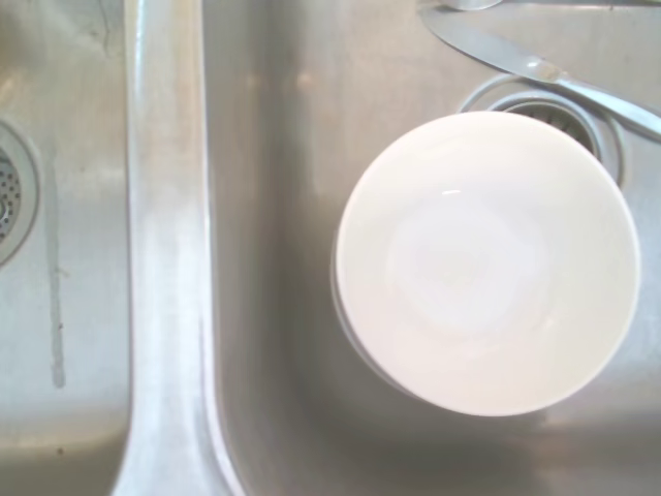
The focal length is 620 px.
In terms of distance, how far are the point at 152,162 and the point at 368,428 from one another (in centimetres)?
24.2

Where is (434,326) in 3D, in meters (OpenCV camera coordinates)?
(0.051, 0.040, 0.331)

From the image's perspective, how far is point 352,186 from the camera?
40.6 cm

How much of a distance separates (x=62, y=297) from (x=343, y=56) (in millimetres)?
240

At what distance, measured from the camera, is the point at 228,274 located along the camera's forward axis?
0.770 ft

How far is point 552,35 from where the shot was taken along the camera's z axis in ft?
1.355

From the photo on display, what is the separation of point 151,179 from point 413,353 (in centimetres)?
16.5

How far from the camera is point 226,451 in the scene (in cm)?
20.9

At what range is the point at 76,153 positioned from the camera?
406mm

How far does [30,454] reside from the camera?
0.392 metres

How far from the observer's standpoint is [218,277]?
21.9 centimetres

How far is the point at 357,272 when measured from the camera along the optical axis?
1.039 feet

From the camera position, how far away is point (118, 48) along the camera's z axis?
1.342ft

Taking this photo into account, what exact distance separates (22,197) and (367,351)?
254 millimetres

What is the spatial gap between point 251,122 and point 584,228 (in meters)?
0.182

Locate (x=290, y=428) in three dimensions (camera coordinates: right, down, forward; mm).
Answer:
(-24, 89, 313)

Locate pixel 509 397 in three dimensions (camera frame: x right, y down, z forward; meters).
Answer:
(0.083, 0.071, 0.305)

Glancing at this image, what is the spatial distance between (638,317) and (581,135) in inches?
4.86
